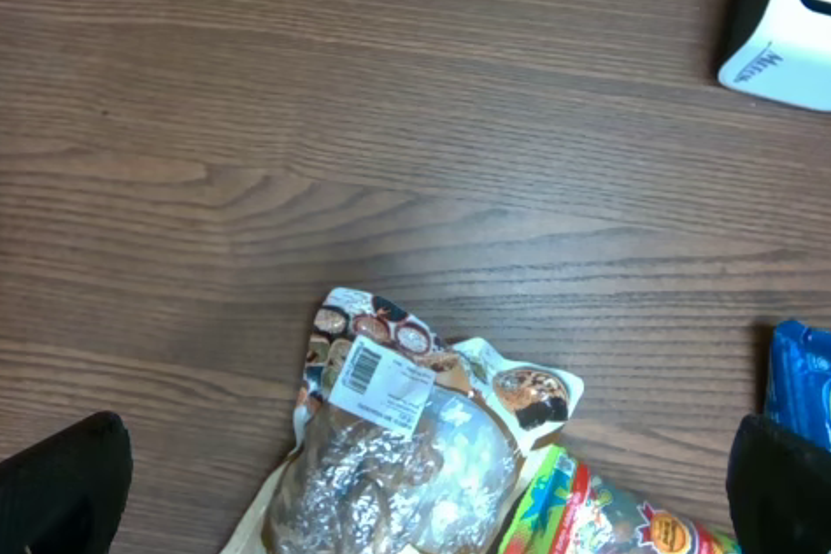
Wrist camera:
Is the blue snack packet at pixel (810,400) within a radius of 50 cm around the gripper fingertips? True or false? True.
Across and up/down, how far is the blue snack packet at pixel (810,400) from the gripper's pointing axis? Right: 21.5 cm / down: 14.1 cm.
